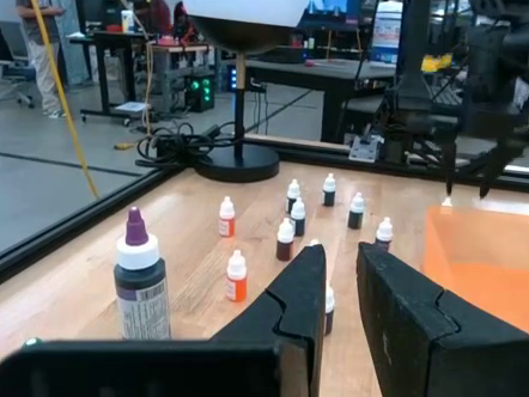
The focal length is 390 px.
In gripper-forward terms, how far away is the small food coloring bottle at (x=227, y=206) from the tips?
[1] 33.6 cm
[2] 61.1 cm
1
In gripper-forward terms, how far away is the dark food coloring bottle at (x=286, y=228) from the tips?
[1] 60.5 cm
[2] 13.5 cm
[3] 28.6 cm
3
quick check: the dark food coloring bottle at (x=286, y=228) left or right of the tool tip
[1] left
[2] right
1
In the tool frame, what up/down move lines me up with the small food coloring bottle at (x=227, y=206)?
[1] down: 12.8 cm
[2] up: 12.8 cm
1
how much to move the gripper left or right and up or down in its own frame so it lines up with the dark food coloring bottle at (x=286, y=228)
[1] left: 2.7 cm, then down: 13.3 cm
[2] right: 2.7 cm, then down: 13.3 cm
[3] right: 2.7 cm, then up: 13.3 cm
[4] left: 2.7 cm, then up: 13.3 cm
1
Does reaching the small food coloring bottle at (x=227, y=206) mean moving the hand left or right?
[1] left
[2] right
1
